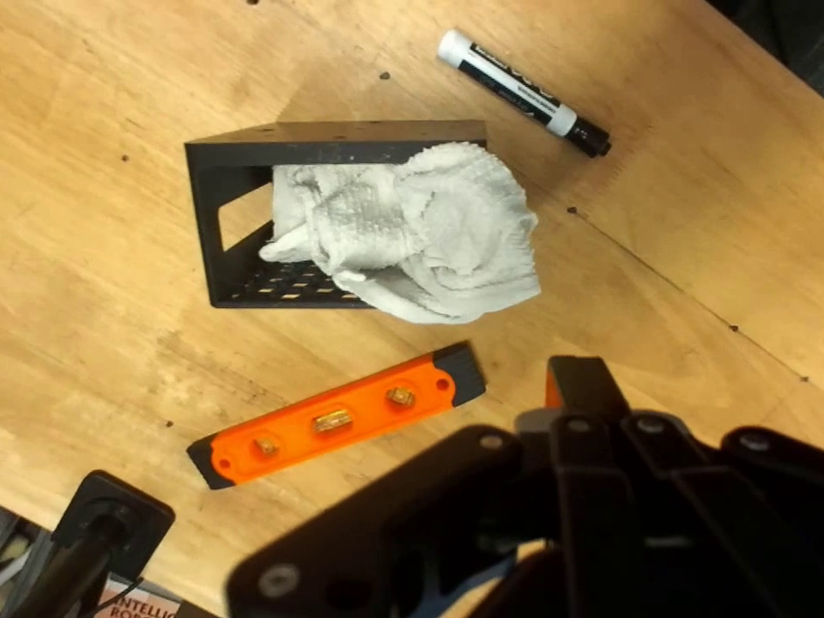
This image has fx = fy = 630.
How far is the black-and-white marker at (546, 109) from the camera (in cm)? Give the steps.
Actual size ≈ 11.9 cm
Edge pixels: (441, 39), (608, 150)
Size in the image = √((608 - 441)² + (150 - 39)²) = 201 px
Distance = focal length · actual size / size in the image = 630 · 11.9 / 201 = 37.3 cm
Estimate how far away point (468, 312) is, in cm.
29.0
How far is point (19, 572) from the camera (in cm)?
159.6
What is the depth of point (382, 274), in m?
0.306
